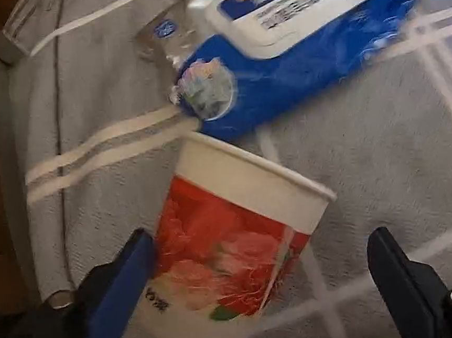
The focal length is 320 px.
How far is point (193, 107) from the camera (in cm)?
16.2
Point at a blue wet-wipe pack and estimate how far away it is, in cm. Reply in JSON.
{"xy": [304, 22], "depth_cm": 15.9}
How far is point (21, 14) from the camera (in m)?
0.258
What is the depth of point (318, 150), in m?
0.168
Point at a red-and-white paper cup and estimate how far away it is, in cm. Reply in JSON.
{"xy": [237, 223], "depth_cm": 9.8}
